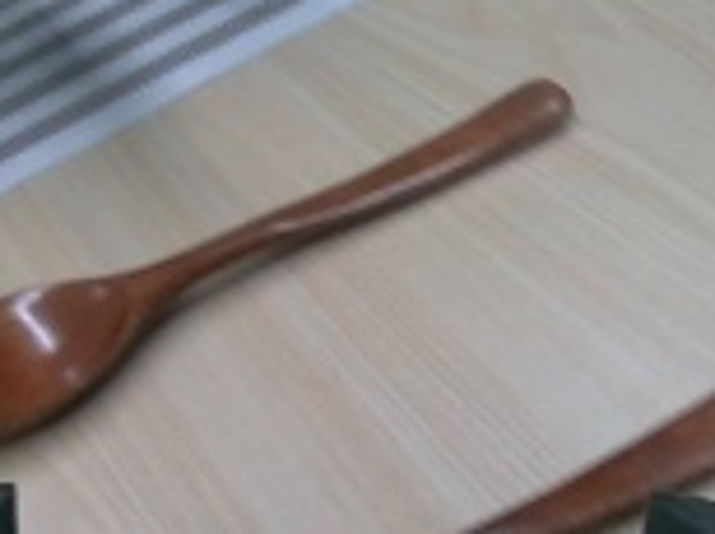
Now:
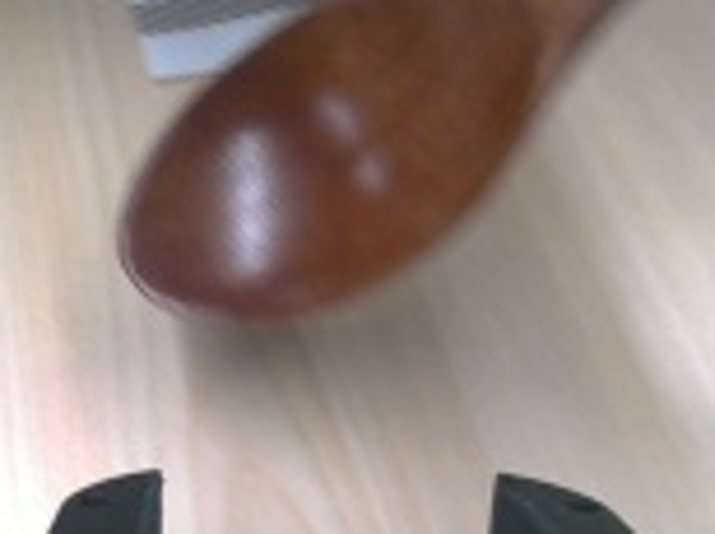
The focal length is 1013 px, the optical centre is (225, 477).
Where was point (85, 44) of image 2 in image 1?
out of view
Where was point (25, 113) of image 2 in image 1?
out of view
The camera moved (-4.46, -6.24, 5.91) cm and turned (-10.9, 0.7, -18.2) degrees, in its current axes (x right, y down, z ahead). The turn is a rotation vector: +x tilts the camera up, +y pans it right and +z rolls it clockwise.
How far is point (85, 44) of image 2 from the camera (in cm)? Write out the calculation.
Same point in image 1: out of view, so can't triangulate
Depth by eye: about 21.5 cm
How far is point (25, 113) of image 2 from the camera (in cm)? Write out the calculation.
Same point in image 1: out of view, so can't triangulate
Depth by eye: about 20.6 cm
